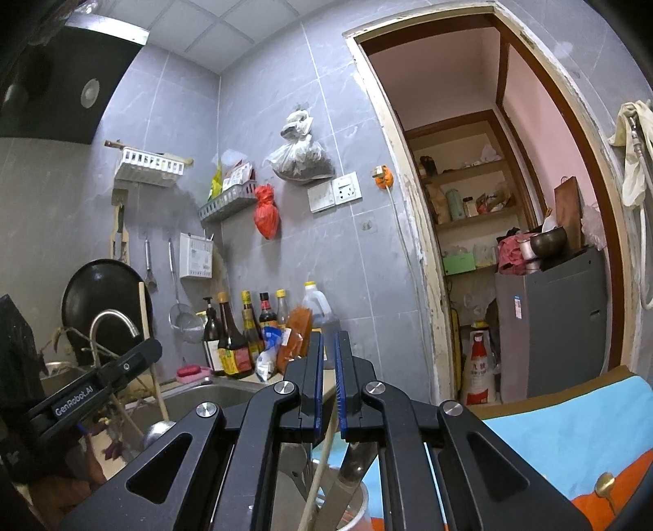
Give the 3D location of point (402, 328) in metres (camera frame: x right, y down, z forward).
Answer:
(0.219, 0.155, 0.665)

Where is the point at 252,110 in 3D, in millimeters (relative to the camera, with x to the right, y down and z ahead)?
(-326, -731, 931)

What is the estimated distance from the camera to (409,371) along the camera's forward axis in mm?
653

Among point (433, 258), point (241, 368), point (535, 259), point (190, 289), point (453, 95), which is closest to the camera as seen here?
point (433, 258)

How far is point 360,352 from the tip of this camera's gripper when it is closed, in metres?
0.636

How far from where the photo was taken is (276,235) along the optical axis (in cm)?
86.4

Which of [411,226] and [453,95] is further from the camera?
[453,95]

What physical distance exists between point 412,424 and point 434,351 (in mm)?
662

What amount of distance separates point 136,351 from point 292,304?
0.696 metres

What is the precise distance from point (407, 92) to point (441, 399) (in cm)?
210.0

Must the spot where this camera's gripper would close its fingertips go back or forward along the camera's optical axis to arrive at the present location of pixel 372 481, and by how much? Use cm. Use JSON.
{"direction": "forward", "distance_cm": 6.5}

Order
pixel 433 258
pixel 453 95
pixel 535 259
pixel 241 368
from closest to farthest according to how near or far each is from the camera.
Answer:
pixel 433 258 → pixel 241 368 → pixel 535 259 → pixel 453 95

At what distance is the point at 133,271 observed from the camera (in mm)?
599

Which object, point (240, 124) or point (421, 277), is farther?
point (240, 124)

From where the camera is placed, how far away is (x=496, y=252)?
4.975 feet

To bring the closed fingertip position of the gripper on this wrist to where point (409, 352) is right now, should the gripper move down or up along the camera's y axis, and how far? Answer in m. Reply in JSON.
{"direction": "down", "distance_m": 0.188}

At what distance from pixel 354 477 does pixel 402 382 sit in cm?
64.7

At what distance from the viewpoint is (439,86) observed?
1.457m

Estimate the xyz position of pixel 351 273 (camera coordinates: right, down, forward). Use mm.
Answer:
(80, 2, 734)

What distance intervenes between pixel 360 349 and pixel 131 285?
28.49 inches

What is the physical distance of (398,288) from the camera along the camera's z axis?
0.669 metres

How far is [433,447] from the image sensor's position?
5.7cm

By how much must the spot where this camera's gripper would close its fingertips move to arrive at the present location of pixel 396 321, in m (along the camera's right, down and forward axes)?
(0.202, 0.099, 0.543)

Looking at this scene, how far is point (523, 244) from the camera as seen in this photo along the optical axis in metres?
1.053

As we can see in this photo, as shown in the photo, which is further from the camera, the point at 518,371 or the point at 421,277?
the point at 518,371

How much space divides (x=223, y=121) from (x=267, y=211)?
0.695 metres

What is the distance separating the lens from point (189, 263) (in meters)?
0.779
